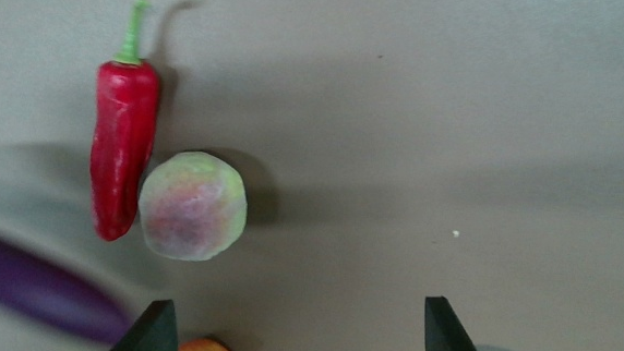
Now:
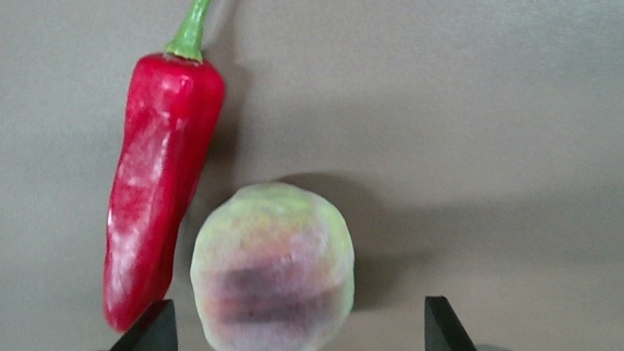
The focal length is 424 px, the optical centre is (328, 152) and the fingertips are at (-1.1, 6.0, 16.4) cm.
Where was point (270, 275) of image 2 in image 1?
[183, 207]
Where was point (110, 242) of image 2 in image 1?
[91, 182]
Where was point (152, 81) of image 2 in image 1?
[109, 79]
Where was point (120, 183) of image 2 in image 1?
[95, 145]
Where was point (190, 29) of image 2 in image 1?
[127, 45]
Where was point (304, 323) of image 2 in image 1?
[202, 236]
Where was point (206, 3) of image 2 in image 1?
[136, 27]
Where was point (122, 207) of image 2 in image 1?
[97, 161]
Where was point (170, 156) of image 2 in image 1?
[126, 129]
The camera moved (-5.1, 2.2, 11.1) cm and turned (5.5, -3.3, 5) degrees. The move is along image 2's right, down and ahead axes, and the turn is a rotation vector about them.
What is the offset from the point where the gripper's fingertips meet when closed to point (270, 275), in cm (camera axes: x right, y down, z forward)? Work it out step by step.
In image 1: (183, 207)
Lens distortion: small
Without the rotation = (183, 207) rotated by (-5.5, 3.3, -5) degrees = (214, 259)
Disparity in x = 214 − 270 = -56 px
Pixels from centre = 214 − 328 = -114 px
Depth = (focal length × move right − pixels from centre × move ahead) ÷ disparity = (424 × (-5.1) − (-114) × 11.1) ÷ (-56) = (-2162.4 − (-1265.4)) ÷ (-56) = -897 ÷ (-56) = 16.0 cm
Right of the camera = (x − centre x) × depth ÷ focal length = (270 − 328) × 16.0 ÷ 424 = -2.2 cm
Down from the camera = (y − centre y) × depth ÷ focal length = (275 − 152) × 16.0 ÷ 424 = 4.6 cm
Offset = (right, down, depth) − fingertips = (-2.2, 4.6, 16.0) − (-1.1, 6.0, 16.4) = (-1.1, -1.4, -0.4) cm
Is that point where the fingertips would close? maybe
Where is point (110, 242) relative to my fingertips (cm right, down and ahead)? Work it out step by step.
In image 1: (91, 182)
Lens distortion: small, but there's too little parallax to triangulate reliably
Estimated depth ≈ 19.3 cm
Right of the camera = (x − centre x) × depth ÷ focal length = (110 − 328) × 19.3 ÷ 424 = -9.9 cm
Down from the camera = (y − centre y) × depth ÷ focal length = (242 − 152) × 19.3 ÷ 424 = 4.1 cm
Offset = (right, down, depth) − fingertips = (-9.9, 4.1, 19.3) − (-1.1, 6.0, 16.4) = (-8.8, -1.9, 2.9) cm
Is that point where the fingertips would close? no
